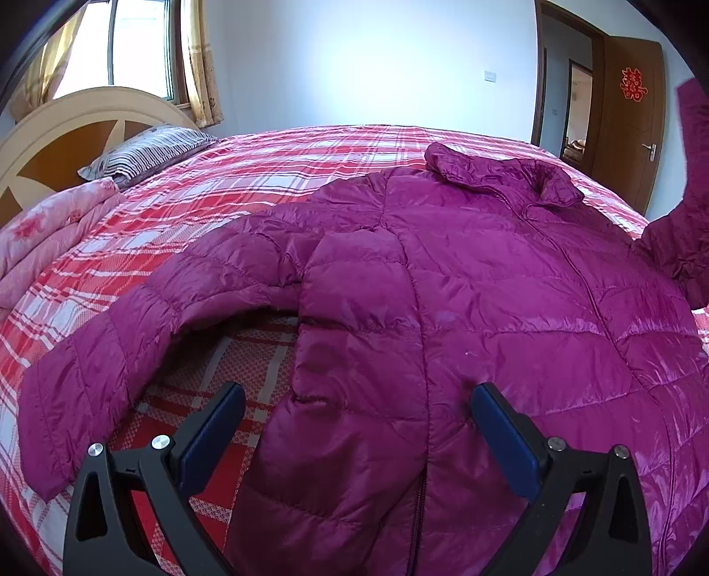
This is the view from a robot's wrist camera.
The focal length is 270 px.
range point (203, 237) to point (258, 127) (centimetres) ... 221
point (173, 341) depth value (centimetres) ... 12
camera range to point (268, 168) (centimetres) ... 45
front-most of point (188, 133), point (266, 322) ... point (266, 322)
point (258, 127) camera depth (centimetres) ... 179
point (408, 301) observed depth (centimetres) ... 14
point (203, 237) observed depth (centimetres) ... 21
